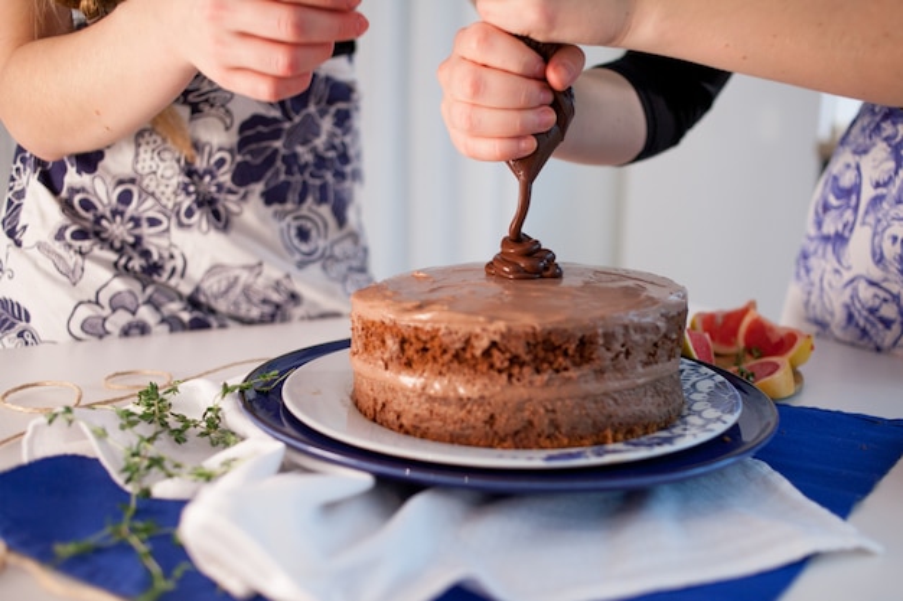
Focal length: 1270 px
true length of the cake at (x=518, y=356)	182 mm
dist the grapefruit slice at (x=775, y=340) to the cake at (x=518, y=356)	307 mm
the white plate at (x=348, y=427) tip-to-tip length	244 mm
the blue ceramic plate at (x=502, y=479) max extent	265 mm
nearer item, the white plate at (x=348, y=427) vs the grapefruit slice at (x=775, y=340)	The white plate
